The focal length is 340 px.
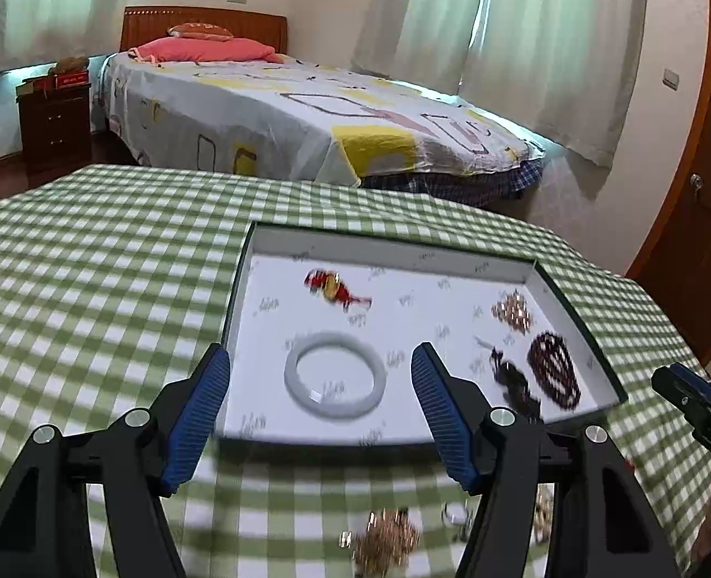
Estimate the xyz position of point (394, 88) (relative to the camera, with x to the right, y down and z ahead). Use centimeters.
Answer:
(22.4, -102.8, 155.7)

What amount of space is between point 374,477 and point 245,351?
0.397ft

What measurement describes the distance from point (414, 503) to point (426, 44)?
6.664 ft

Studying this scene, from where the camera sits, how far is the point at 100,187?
37.3cm

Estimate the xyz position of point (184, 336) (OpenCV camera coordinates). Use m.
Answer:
(-0.122, 0.036, 0.225)

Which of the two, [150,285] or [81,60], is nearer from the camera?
[150,285]

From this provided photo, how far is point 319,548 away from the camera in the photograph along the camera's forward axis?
0.141 m

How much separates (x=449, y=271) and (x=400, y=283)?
66mm

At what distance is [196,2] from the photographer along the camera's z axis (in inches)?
62.18

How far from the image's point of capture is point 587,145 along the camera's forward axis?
1.244m

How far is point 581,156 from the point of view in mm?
1338

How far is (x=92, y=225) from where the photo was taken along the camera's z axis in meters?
0.290

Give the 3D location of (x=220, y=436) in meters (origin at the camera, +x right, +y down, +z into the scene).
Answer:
(-0.063, 0.072, 0.146)

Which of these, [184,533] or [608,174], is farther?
[608,174]

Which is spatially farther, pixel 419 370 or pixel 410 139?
pixel 410 139

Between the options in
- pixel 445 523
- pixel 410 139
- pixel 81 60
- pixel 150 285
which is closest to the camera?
pixel 445 523

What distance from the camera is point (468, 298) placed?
1.124 feet

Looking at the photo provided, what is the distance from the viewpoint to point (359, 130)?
0.554m

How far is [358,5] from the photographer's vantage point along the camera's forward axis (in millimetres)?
1755

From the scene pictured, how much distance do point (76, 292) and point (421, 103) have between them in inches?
55.19

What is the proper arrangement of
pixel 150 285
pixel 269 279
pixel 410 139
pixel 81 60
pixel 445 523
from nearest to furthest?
1. pixel 445 523
2. pixel 150 285
3. pixel 269 279
4. pixel 410 139
5. pixel 81 60

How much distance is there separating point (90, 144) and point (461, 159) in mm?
1923

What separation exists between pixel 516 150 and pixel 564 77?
52.5 cm
